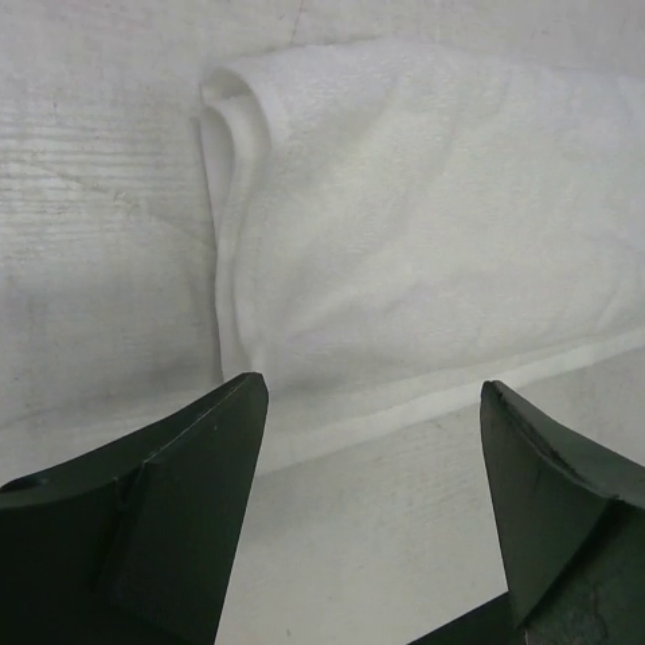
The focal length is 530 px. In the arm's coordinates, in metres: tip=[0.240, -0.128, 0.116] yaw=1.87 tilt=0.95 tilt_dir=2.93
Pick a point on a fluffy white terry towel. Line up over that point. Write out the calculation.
Fluffy white terry towel: at (442, 221)
Where the gripper would land: (261, 351)
Offset right in the picture ~ 0.100 m
Offset up in the picture ~ 0.060 m
Picture right, in the arm's axes = (cos(yaw), sin(yaw)) = (cos(1.87), sin(1.87)) = (-0.295, 0.956)
Picture up, in the arm's axes = (-sin(yaw), cos(yaw)) = (-0.956, -0.295)
Move = offset right * picture right + offset up * picture up = 0.100 * (-0.295, 0.956) + 0.060 * (-0.956, -0.295) = (-0.087, 0.078) m
New position = tip + move = (0.240, -0.128) + (-0.087, 0.078) = (0.153, -0.050) m
Distance to move = sqrt((-0.087)**2 + 0.078**2) = 0.117 m
Lined up before the move (within 0.02 m)? 0.117 >= 0.02, so no
